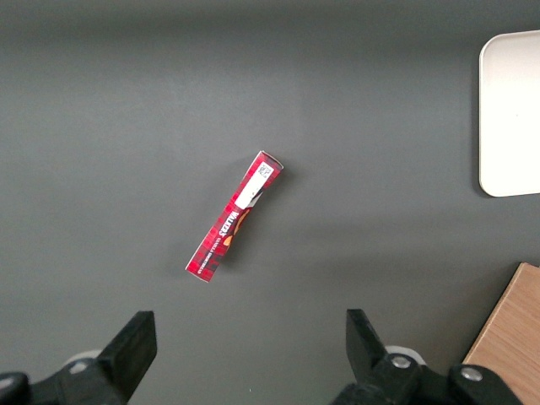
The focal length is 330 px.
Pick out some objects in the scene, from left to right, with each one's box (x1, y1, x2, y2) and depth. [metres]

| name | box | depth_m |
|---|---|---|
| red plaid box | [186, 151, 284, 282] | 0.478 |
| white plastic tray | [479, 31, 540, 197] | 0.523 |

